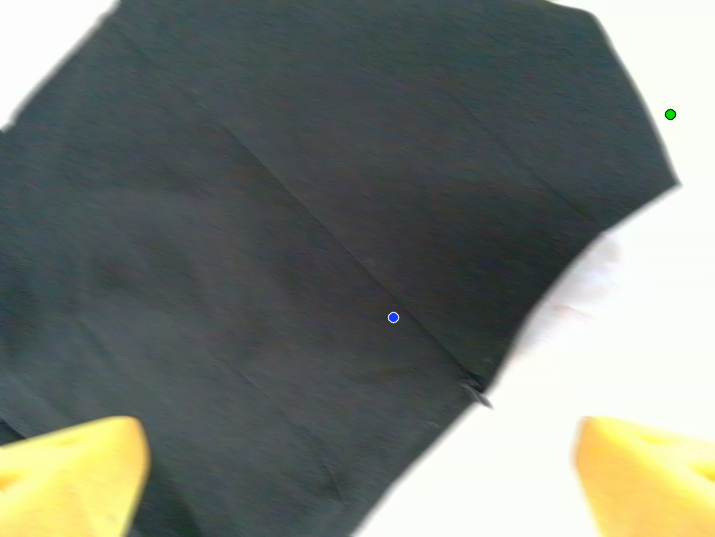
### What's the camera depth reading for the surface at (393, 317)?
The surface at (393, 317) sits 207 mm from the camera.

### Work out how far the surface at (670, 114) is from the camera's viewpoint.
The camera is separated from the surface at (670, 114) by 194 mm.

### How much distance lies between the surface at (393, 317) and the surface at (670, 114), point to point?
Going straight from the surface at (393, 317) to the surface at (670, 114) covers 154 mm.

